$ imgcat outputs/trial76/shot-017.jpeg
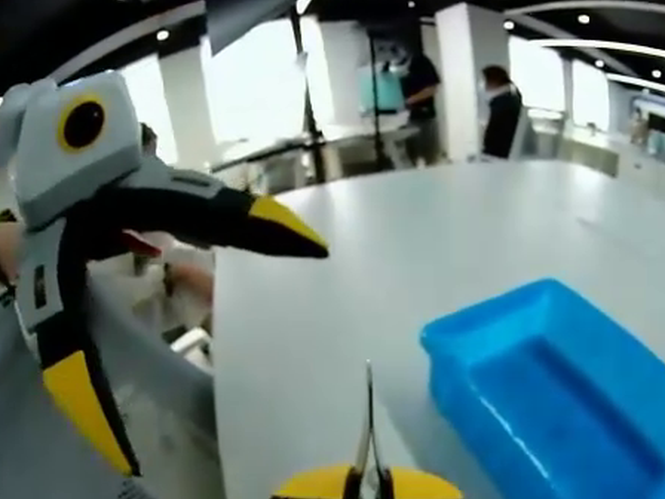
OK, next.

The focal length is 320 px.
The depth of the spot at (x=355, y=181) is 72.0 cm.
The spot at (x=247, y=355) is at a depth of 24.8 cm.
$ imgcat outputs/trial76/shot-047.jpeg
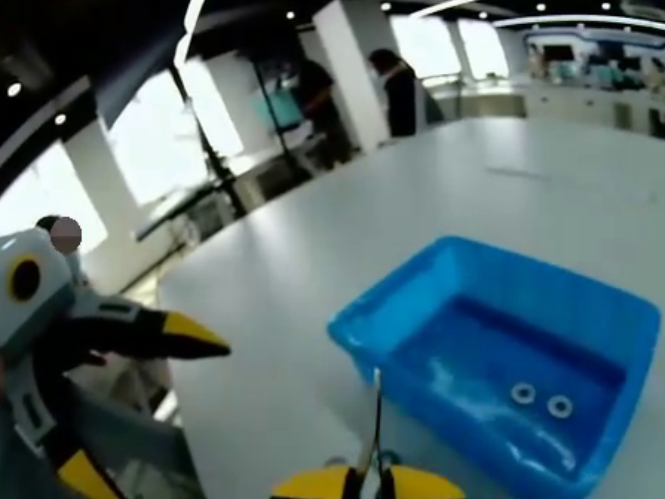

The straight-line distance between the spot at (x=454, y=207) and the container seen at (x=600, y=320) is 28.8 cm.
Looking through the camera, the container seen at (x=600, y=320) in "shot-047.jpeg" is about 13.5 cm away.
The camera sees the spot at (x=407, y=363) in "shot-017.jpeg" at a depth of 21.4 cm.
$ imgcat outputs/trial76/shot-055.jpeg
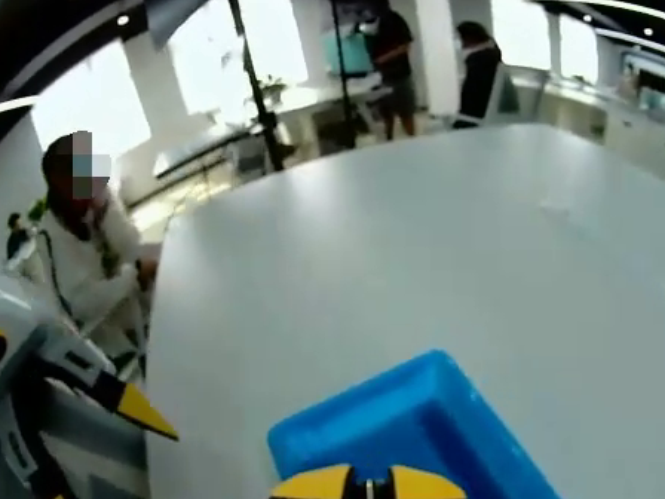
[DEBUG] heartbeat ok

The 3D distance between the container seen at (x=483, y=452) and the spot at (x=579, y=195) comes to 50.1 cm.
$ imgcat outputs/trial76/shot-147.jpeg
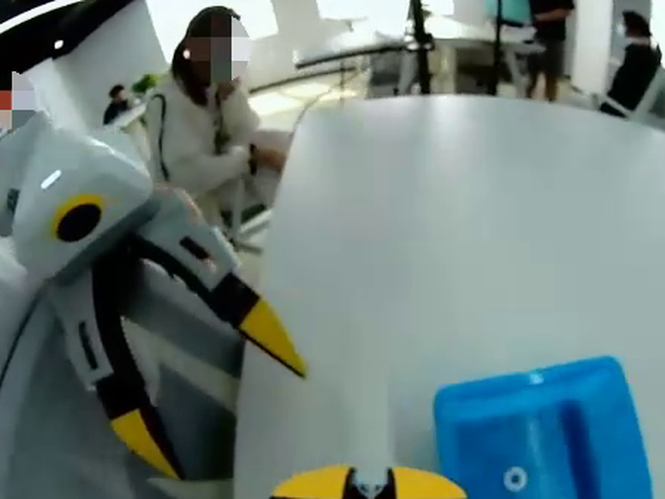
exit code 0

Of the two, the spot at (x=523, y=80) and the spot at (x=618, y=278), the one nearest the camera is the spot at (x=618, y=278).
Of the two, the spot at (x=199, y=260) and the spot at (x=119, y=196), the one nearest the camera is the spot at (x=119, y=196).
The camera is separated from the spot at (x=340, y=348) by 23.5 cm.
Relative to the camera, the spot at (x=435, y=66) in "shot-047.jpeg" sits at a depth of 381.3 cm.
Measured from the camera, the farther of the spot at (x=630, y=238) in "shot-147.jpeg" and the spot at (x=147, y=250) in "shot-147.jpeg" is the spot at (x=630, y=238) in "shot-147.jpeg".
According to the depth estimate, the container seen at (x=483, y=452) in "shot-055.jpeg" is 15.0 cm from the camera.
